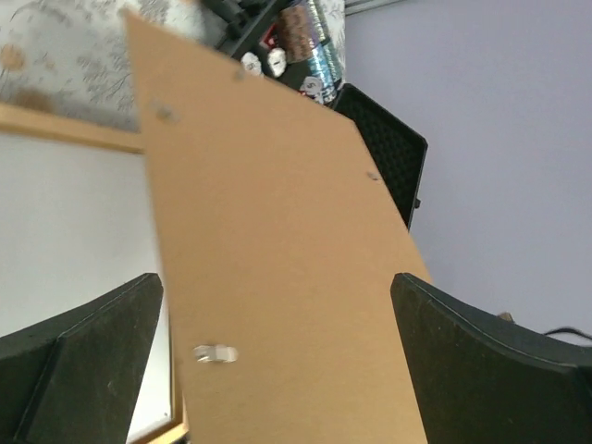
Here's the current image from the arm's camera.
### What's the spacing between the jaw tips and the floral cloth at x=27, y=53?
~0.317 metres

### Tell me how much farther the gripper must advance to line up with the brown backing board at x=286, y=244.
~0.092 metres

### How big is the sideways gap from the hand to the brown backing board at x=286, y=244, and which way?
0.004 metres right

